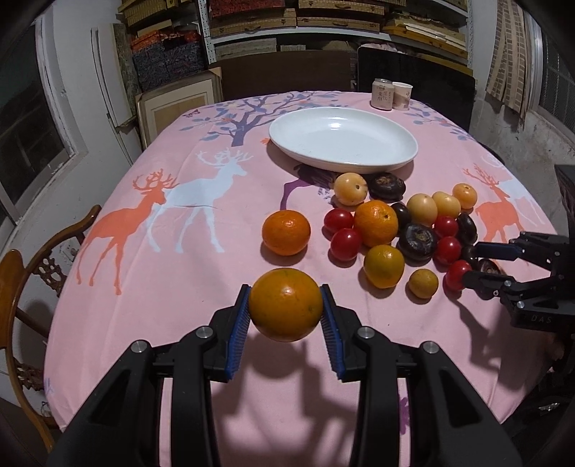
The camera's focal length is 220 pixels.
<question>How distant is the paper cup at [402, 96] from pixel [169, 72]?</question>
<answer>~1.513 m</answer>
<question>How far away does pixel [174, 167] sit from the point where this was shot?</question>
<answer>~0.348 m</answer>
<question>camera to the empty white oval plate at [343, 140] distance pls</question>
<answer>~0.363 m</answer>
